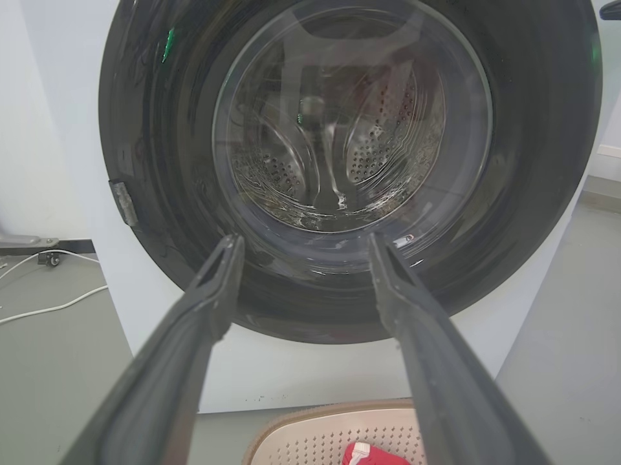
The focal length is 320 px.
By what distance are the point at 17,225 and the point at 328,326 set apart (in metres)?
1.09

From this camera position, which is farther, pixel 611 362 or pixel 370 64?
pixel 611 362

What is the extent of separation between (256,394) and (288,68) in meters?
0.49

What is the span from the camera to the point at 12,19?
0.69 metres

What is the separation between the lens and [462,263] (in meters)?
0.39

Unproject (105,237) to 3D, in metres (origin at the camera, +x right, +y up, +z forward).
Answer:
(-0.239, -0.006, 0.369)

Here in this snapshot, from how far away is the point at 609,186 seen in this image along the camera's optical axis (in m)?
1.45

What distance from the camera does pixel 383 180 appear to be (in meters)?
0.43

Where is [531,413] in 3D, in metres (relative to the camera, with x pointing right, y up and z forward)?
(0.410, -0.337, 0.586)

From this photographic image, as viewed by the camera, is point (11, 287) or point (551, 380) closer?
point (551, 380)

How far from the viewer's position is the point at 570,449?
0.53m

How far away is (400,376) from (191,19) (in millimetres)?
569

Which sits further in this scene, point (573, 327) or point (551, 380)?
point (573, 327)

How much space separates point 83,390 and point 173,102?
0.63 metres

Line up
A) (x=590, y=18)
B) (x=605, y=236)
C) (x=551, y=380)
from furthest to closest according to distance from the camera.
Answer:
1. (x=605, y=236)
2. (x=551, y=380)
3. (x=590, y=18)

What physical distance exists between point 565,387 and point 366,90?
71.5 centimetres

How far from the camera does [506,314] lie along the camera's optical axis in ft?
1.62

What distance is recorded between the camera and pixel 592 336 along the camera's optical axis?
0.75 meters

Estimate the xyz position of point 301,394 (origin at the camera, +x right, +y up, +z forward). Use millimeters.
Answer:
(-17, -274, 544)

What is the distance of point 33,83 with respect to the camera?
2.499 ft

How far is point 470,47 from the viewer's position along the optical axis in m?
0.30

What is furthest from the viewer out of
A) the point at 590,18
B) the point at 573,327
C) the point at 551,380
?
the point at 573,327

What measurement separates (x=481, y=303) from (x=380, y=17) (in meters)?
0.41
